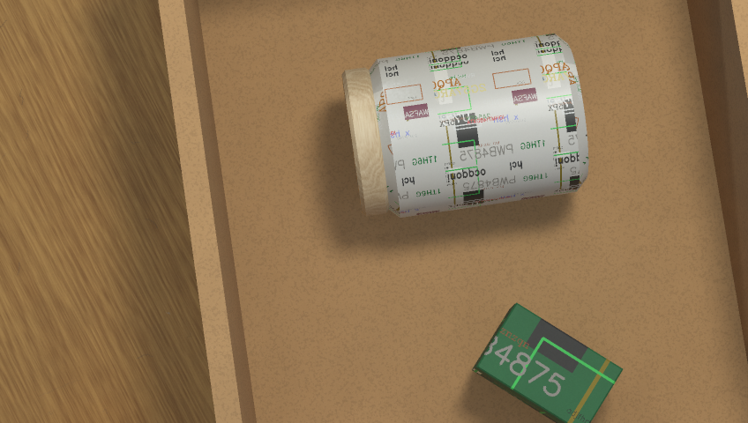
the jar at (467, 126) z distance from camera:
1019 millimetres
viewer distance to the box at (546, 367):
1036 millimetres
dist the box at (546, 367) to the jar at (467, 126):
135 millimetres
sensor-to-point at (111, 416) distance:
1093 millimetres
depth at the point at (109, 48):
1116 millimetres
